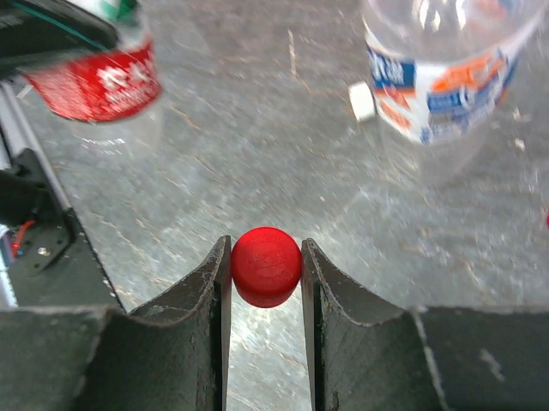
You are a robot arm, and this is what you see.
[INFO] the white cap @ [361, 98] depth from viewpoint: 29 cm
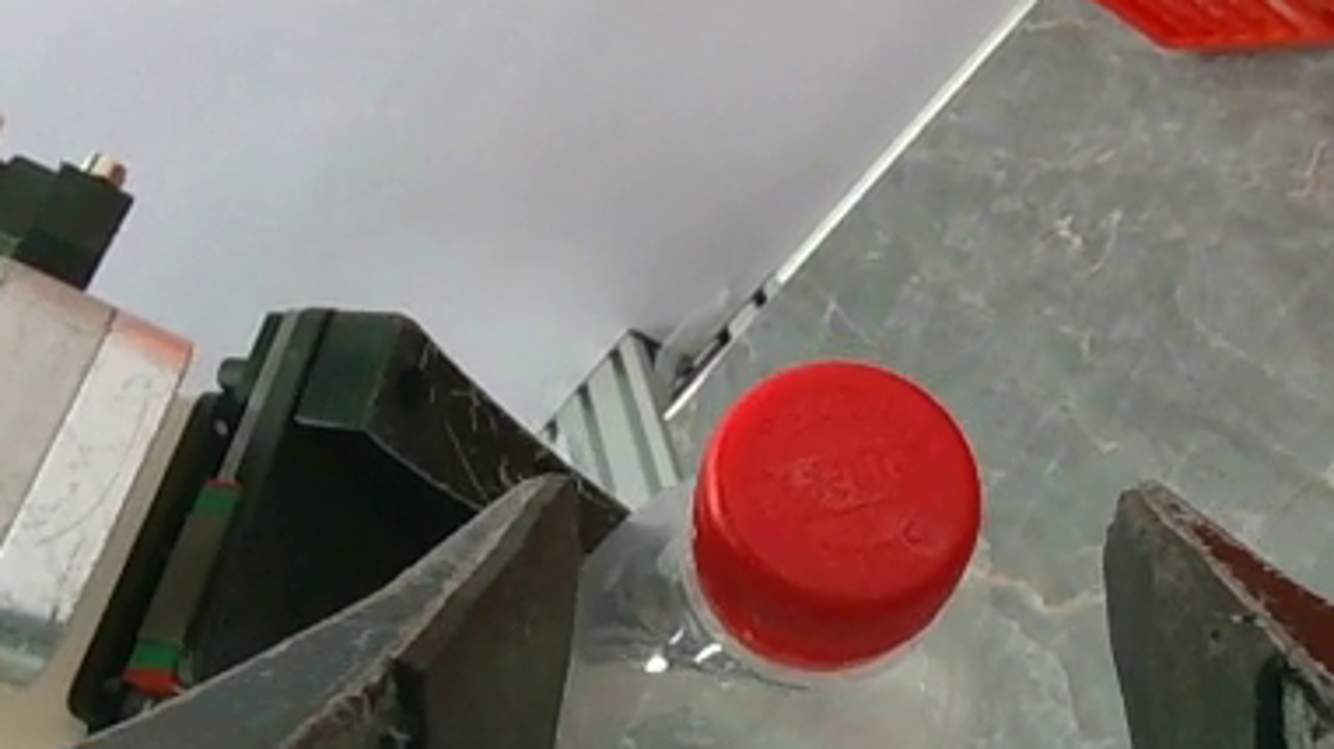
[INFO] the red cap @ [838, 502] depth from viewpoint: 15 cm
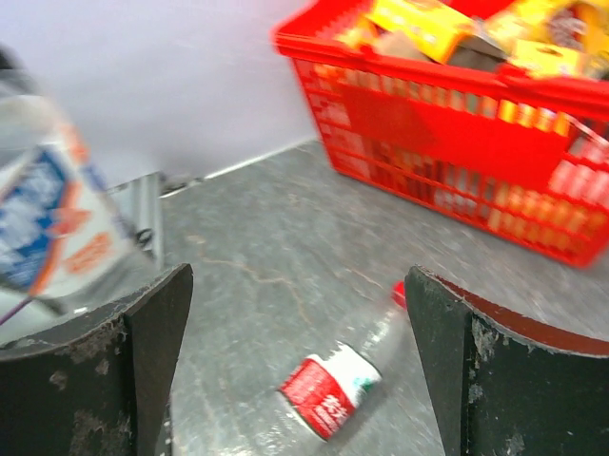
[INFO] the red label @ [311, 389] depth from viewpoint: 35 cm
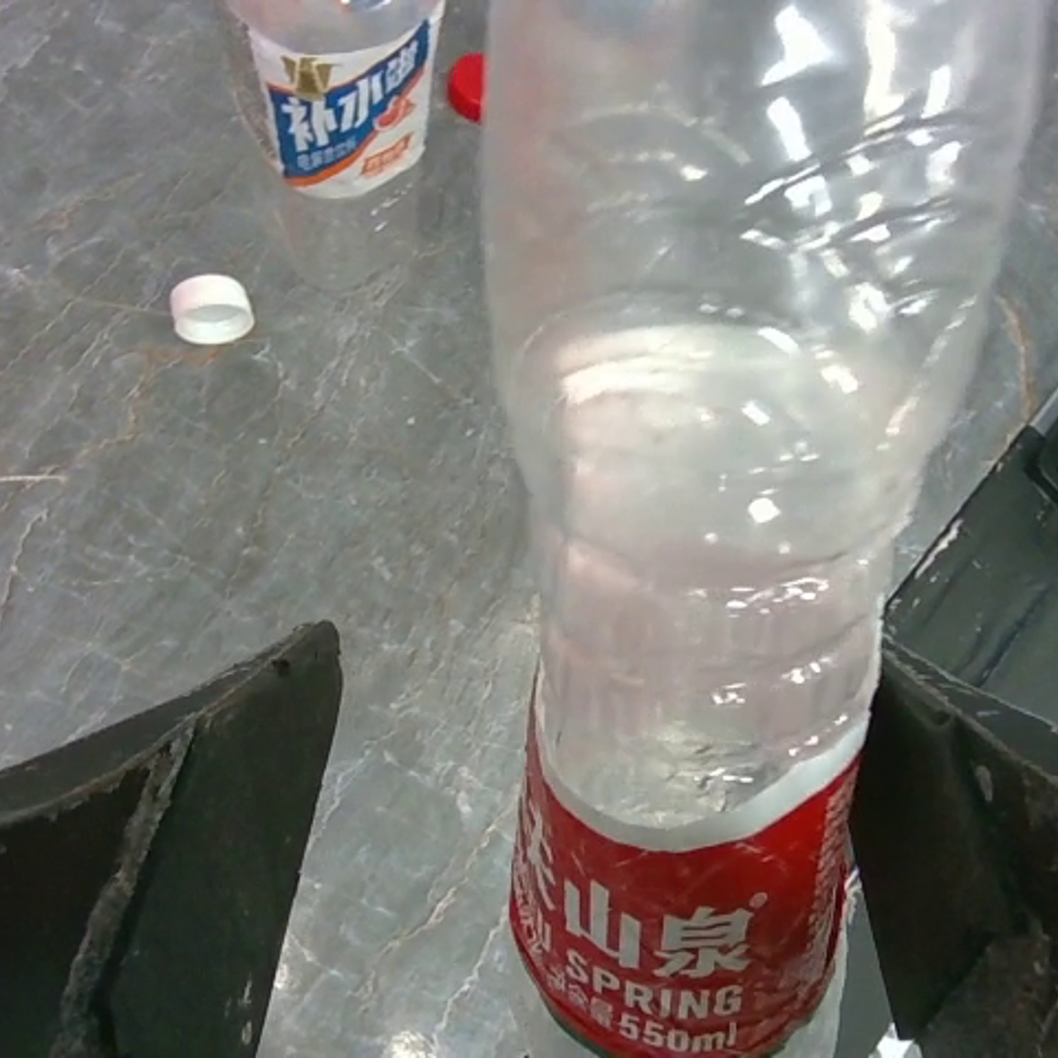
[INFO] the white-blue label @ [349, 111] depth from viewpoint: 27 cm
